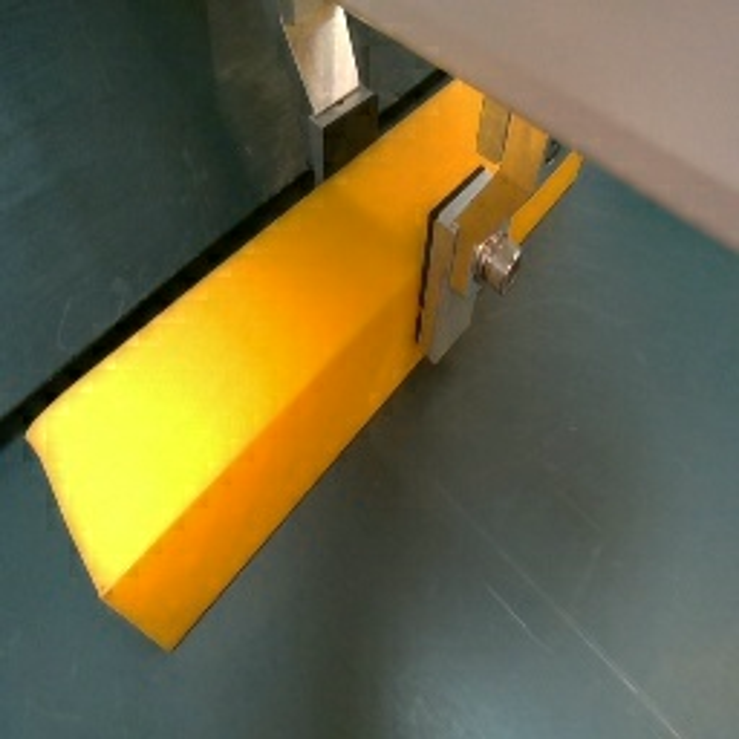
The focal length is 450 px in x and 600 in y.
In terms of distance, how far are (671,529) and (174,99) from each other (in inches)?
7.20

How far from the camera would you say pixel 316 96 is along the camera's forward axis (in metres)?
0.12

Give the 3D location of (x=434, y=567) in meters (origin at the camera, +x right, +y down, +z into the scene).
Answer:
(0.020, 0.039, 0.121)

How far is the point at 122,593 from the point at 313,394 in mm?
48

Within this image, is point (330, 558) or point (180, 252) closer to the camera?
point (330, 558)

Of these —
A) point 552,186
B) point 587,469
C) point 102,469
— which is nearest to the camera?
point 102,469

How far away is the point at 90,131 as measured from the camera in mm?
136

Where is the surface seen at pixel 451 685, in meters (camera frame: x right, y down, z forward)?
(0.022, 0.057, 0.108)

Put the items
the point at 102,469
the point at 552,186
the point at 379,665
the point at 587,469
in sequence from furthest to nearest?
the point at 552,186 → the point at 587,469 → the point at 379,665 → the point at 102,469

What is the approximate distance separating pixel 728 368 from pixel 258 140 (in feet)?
0.58

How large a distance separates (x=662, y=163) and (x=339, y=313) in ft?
0.23

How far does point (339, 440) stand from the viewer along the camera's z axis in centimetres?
12.9

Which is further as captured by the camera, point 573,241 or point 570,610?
point 573,241

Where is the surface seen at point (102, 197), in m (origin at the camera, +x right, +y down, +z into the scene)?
(-0.080, -0.041, 0.140)

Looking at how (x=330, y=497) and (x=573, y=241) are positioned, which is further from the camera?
(x=573, y=241)

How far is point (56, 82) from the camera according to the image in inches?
5.14

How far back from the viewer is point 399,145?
0.464 ft

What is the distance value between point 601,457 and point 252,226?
5.31 inches

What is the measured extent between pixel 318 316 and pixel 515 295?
0.283 feet

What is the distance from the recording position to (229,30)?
159 mm

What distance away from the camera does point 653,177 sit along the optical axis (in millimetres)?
53

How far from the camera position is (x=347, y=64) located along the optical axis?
0.417ft

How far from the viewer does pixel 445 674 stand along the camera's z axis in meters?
0.11
